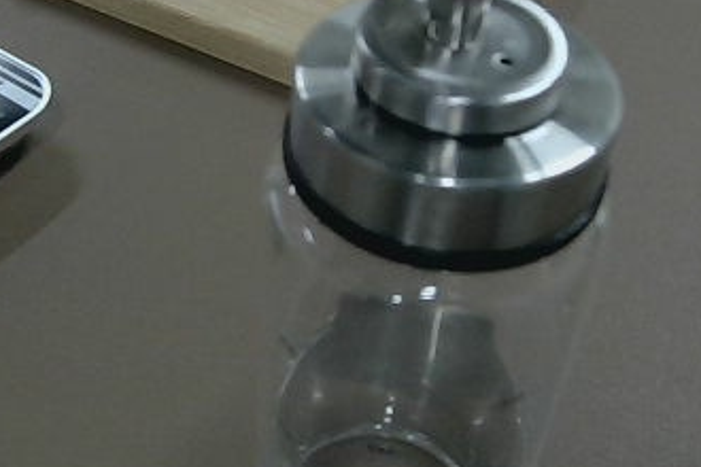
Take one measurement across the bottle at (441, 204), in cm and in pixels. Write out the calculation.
Real span ≈ 5.3 cm
Edge pixels: (271, 178), (602, 230)
Apparent span = sqrt((602 - 271)^2 + (230 - 178)^2) = 335 px
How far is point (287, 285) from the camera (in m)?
0.165
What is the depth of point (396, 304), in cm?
15.0
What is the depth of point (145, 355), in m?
0.305
